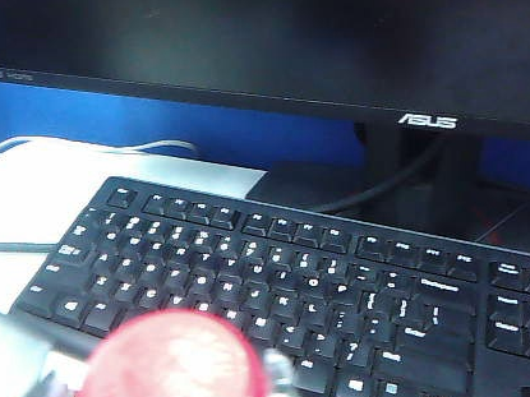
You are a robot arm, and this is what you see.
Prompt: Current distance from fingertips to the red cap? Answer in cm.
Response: 1 cm.

